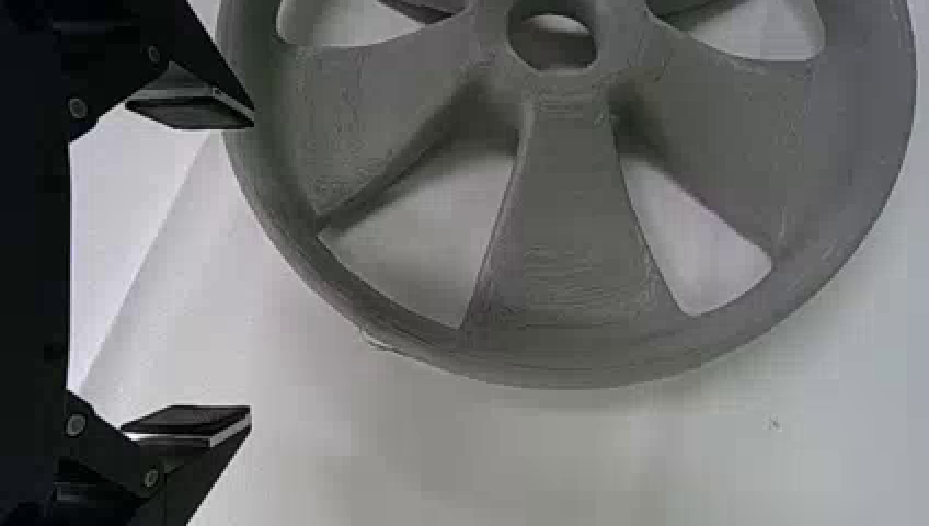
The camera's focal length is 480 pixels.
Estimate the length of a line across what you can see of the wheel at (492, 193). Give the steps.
Physical size ≈ 24.8 cm
Edges: (246, 193), (888, 193)
Apparent size = 888 − 246 = 642 px
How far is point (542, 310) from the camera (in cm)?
19.8
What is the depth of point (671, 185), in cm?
22.8
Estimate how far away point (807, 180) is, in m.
0.205
